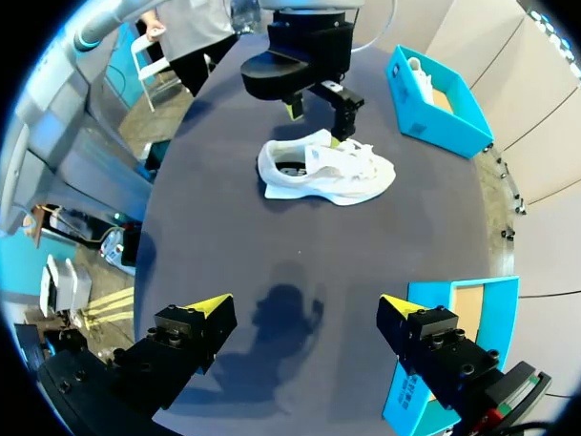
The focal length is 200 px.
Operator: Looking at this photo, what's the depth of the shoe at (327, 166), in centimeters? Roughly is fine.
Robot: approx. 32 centimeters
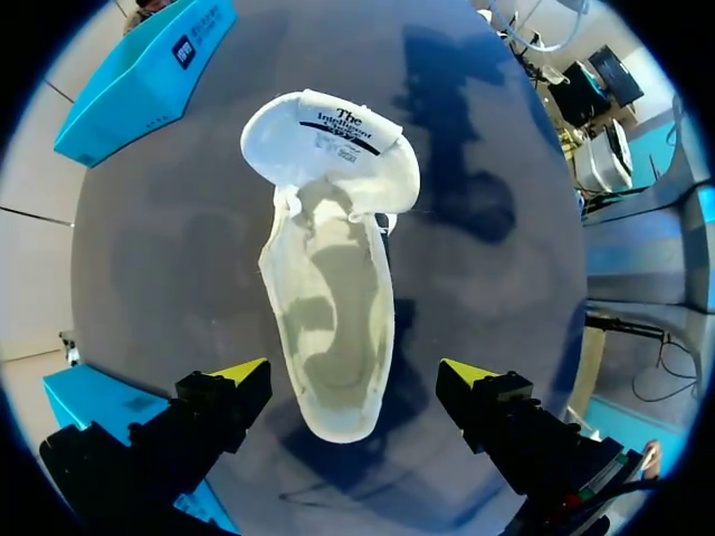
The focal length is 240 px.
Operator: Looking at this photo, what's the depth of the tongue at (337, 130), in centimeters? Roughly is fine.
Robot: approx. 8 centimeters
